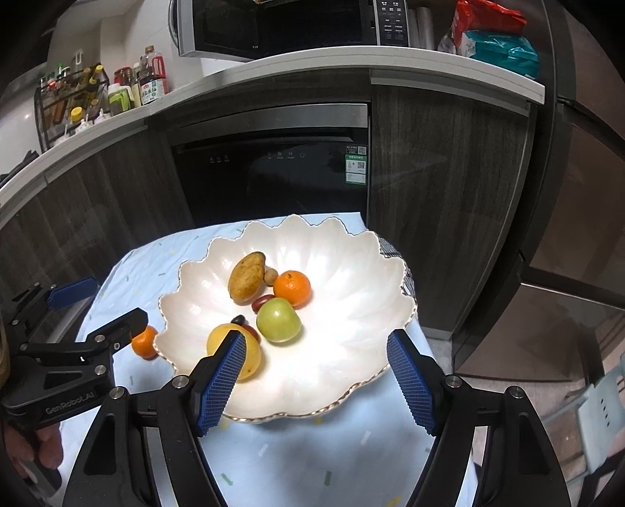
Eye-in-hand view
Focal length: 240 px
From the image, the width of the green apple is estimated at 1.7 in.
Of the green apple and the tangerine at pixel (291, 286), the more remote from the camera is the tangerine.
